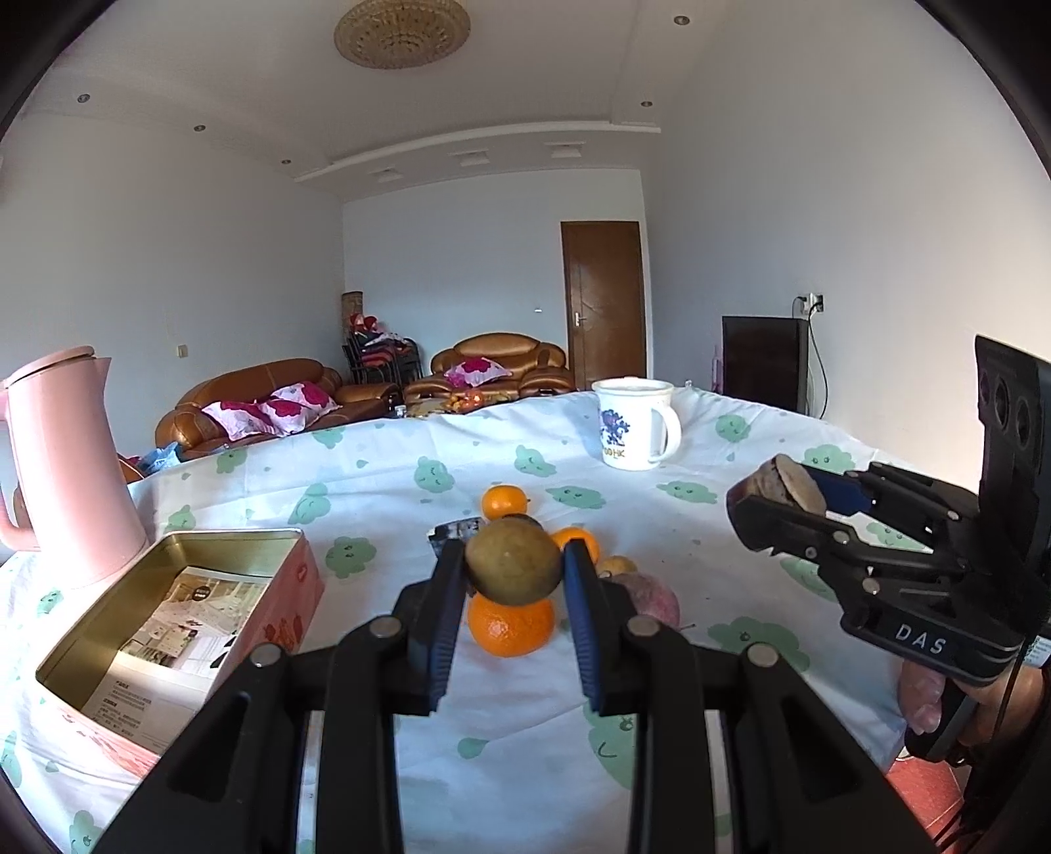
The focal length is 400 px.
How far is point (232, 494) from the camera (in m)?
0.375
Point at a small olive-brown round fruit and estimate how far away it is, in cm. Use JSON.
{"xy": [512, 561], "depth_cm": 10.5}
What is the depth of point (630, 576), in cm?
19.2
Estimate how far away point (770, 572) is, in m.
0.238
